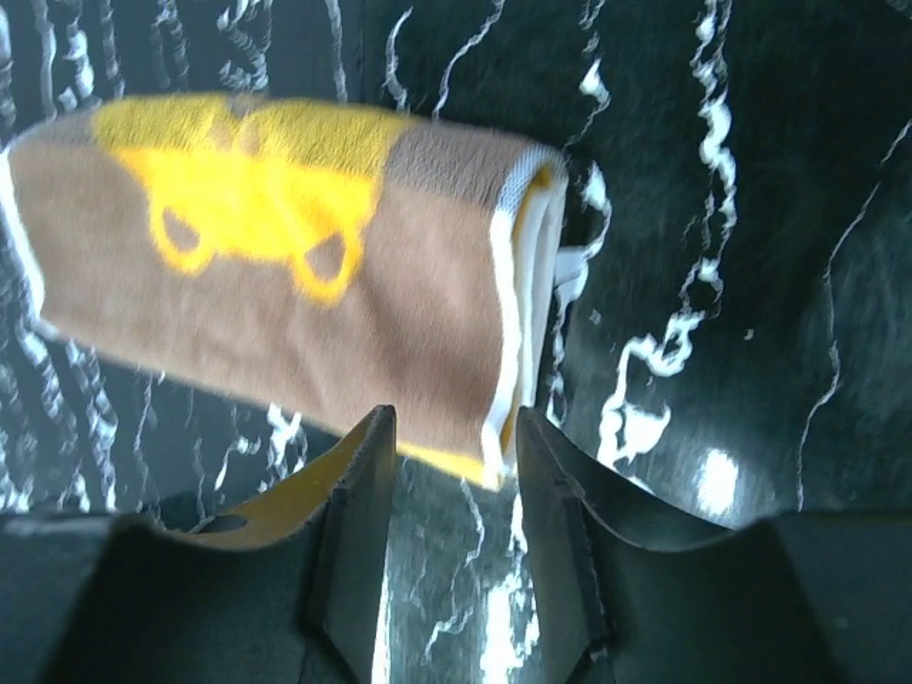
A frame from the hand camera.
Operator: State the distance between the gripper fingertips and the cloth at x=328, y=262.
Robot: Roughly 0.100m.
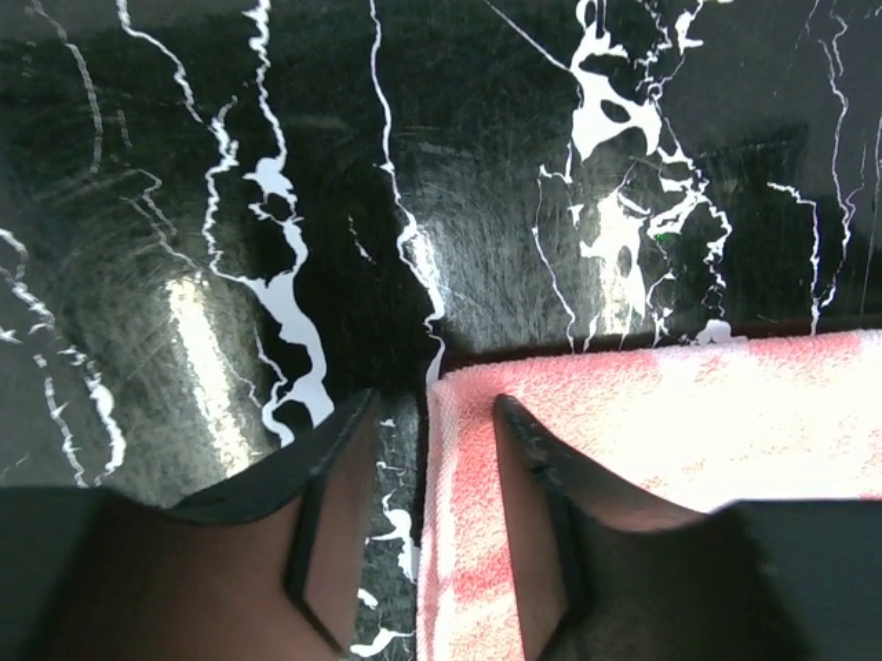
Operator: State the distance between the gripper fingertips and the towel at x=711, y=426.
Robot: Roughly 0.098m.
